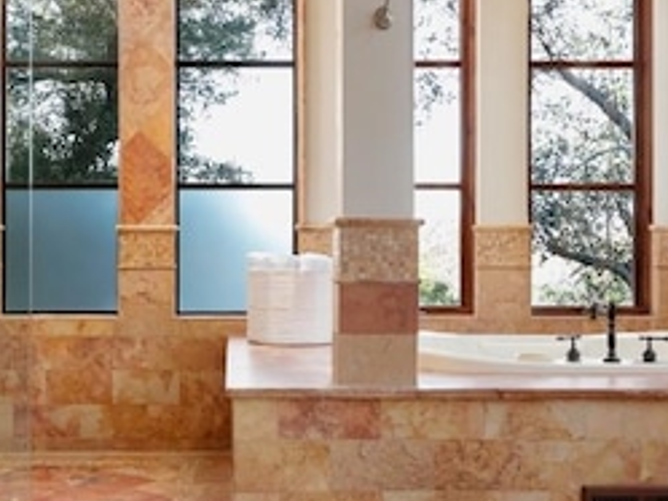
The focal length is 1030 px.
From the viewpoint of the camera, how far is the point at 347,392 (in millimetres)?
3150

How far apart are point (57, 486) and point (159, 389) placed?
89 cm

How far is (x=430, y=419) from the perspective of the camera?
3170 millimetres

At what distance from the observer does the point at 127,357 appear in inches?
180

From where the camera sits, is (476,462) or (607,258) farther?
(607,258)

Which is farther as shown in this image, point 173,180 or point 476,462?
point 173,180

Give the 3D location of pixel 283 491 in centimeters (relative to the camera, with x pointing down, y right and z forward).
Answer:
(74, -16, 314)

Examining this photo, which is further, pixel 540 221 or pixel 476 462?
pixel 540 221

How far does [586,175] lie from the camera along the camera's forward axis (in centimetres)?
491

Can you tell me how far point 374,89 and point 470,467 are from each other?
121 centimetres

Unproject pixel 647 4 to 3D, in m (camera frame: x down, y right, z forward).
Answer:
(-1.16, 1.46, 4.89)

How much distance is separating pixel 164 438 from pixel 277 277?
0.92 m

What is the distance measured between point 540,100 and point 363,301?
204 cm

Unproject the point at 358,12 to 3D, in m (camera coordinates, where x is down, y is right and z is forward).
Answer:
(-0.75, 0.07, 3.22)

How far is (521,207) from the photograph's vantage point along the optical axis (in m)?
4.80

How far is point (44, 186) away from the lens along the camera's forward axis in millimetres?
4590

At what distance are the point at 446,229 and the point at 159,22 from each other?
1.63m

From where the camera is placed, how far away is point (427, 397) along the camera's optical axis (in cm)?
316

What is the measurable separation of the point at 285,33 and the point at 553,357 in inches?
74.0

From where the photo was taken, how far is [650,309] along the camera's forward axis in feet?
16.0

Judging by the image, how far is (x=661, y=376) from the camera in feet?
11.4
